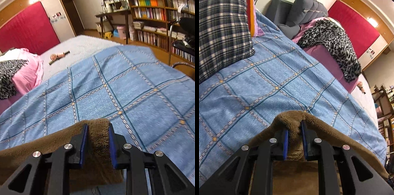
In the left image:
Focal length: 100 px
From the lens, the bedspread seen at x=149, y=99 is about 0.27 meters away.
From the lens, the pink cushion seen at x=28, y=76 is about 0.91 meters away.
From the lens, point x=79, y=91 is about 0.38 meters away.
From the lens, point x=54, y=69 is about 1.08 meters away.
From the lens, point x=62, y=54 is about 1.28 meters away.
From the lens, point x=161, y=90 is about 0.27 meters away.
